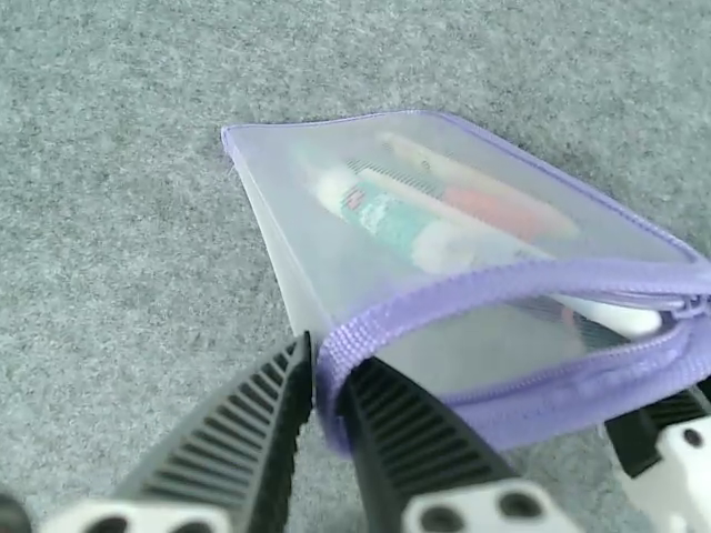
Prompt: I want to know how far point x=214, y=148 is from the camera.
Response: 28.8cm

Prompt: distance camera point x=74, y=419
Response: 27.1cm

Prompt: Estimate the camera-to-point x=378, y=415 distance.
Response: 10.1cm

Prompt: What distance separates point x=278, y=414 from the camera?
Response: 10.1cm

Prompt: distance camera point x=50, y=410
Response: 27.1cm

